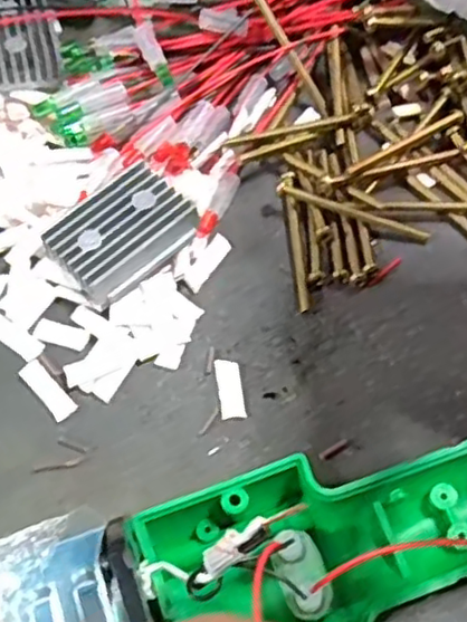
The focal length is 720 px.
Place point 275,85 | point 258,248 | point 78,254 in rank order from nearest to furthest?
point 78,254 → point 258,248 → point 275,85

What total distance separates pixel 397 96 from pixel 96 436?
0.177 meters

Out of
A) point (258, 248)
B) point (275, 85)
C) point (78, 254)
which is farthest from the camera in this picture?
point (275, 85)

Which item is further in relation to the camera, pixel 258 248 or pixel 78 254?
pixel 258 248

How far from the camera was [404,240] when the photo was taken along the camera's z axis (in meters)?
0.259

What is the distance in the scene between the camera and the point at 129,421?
230 millimetres

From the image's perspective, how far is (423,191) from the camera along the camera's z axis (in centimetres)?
26.7

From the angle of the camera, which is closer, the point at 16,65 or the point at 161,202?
the point at 161,202

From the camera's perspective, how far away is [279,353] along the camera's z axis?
9.48 inches

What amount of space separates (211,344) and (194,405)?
22mm

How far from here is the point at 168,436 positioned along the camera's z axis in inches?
9.00

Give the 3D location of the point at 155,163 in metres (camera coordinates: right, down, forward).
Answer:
(-0.028, -0.053, 0.268)

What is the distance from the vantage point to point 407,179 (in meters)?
0.271

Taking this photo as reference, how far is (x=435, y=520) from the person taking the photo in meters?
0.198

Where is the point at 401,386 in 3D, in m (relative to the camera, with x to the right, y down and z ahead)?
(0.055, 0.025, 0.235)

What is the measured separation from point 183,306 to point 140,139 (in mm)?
67

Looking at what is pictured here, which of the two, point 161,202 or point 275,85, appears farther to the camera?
point 275,85

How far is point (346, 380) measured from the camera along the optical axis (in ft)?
0.778

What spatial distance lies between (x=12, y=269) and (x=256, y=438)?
0.101m

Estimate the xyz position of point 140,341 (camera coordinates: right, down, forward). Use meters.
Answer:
(-0.031, 0.010, 0.238)

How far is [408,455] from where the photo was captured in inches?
8.70

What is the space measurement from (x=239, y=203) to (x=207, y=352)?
61 mm

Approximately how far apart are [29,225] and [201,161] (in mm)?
66
